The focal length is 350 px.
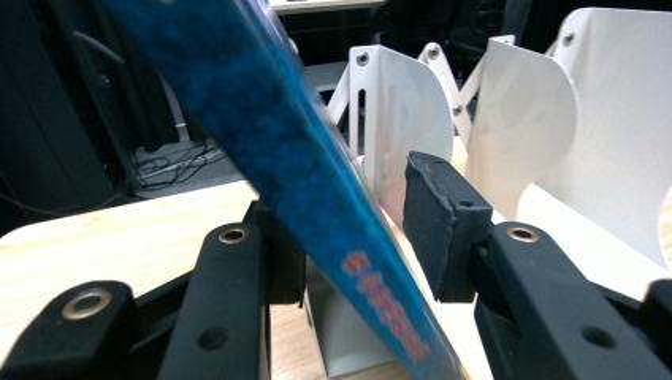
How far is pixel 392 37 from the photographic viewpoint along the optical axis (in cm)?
175.5

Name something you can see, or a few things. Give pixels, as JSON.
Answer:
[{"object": "blue book", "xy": [317, 206]}]

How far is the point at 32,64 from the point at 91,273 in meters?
1.208

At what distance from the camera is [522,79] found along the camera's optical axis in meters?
0.254

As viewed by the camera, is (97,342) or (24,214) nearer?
(97,342)

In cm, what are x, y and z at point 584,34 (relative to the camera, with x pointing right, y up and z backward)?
(20.4, 12.9, -28.1)

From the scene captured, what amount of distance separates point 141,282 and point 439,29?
5.755ft

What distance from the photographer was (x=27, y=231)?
0.333 meters

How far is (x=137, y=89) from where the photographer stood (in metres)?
1.761

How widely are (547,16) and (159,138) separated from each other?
1.909 metres

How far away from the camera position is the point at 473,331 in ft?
0.741

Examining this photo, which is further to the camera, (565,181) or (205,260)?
(565,181)

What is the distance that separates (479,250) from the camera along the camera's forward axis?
81mm

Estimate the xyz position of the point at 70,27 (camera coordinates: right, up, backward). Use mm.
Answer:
(-861, 528, -1106)

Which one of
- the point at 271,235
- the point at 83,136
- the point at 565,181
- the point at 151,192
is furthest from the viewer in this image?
the point at 151,192

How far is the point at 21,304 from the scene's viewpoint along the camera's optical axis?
0.260 meters

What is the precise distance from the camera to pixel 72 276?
0.924 ft

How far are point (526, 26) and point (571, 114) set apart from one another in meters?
1.195
